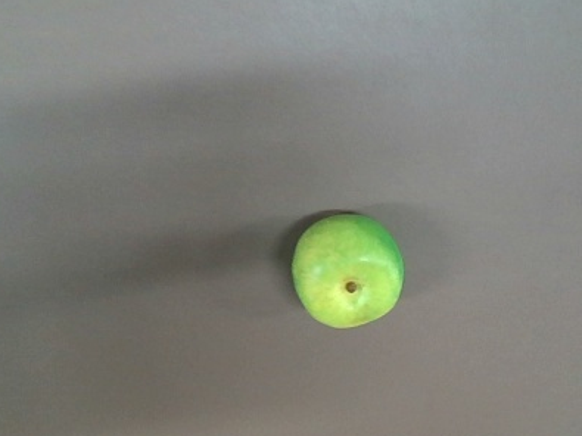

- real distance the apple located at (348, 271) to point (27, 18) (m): 0.284
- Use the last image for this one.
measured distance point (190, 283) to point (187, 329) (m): 0.043
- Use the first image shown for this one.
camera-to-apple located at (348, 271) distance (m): 0.396
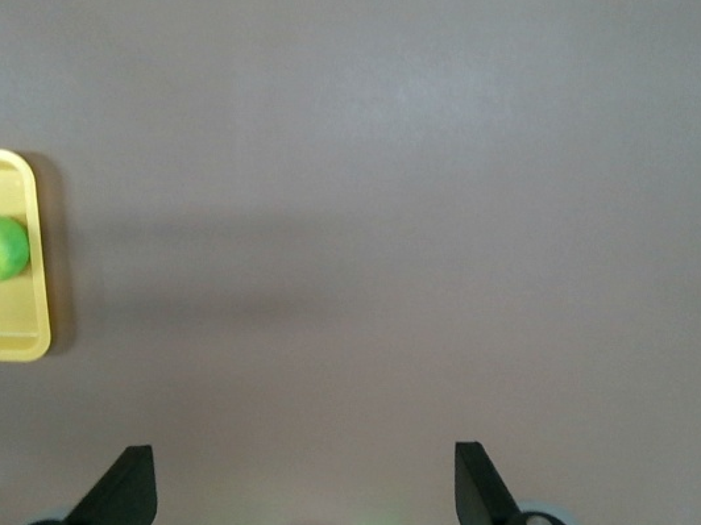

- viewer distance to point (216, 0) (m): 0.579
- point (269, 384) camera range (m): 0.688
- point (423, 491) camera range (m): 0.730
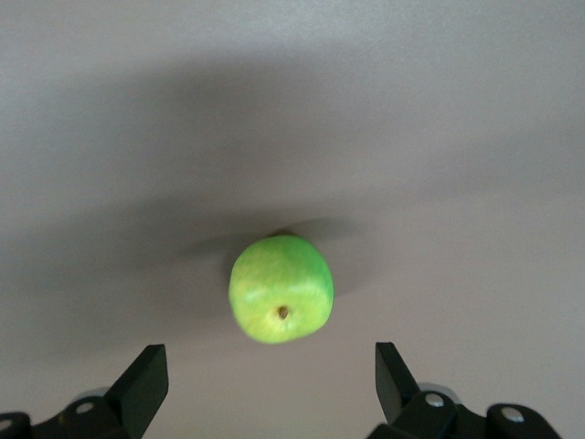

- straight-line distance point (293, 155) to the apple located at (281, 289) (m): 0.103
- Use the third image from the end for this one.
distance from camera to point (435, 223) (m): 0.450
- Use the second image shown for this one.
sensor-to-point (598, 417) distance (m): 0.706
